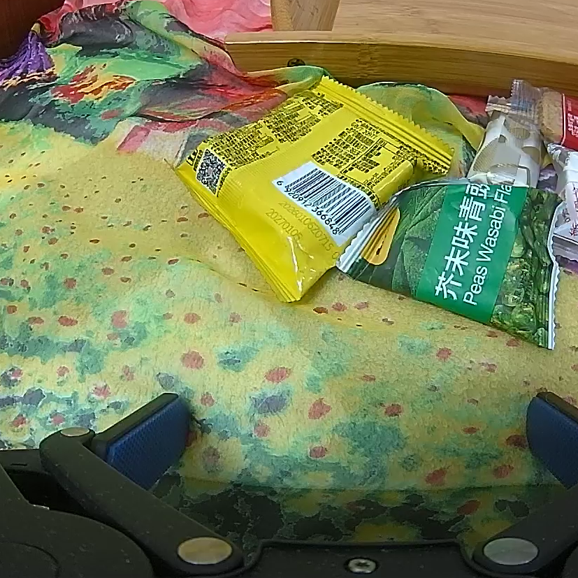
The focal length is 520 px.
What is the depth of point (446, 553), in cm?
6.1
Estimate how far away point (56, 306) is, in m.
0.16
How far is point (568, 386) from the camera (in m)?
0.15
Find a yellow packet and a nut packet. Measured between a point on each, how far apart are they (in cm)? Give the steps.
Yellow packet: at (300, 178), depth ≈ 17.4 cm
Nut packet: at (463, 247), depth ≈ 15.5 cm
Difference across the image ≈ 5.7 cm
Depth difference = 17.4 - 15.5 = 1.9 cm
Distance = √(difference across the image² + depth difference²) = √(5.7² + 1.9²) = 6.0 cm
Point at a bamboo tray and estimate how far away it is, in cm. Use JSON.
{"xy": [459, 14], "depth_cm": 27.4}
